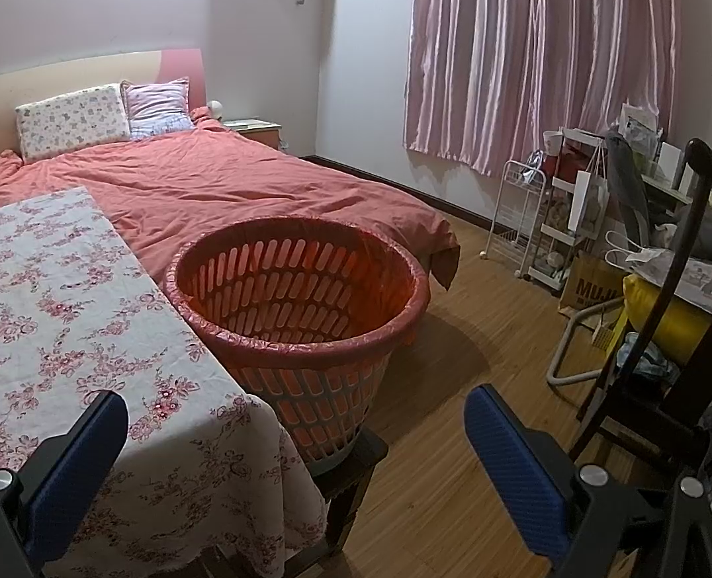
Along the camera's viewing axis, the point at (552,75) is 1.86 m out.
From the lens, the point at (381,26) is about 2.57 m away.
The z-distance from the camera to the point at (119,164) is 1.60 m.
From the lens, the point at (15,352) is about 0.24 m away.
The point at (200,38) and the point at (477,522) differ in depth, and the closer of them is the point at (477,522).
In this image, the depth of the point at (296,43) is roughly 2.83 m.
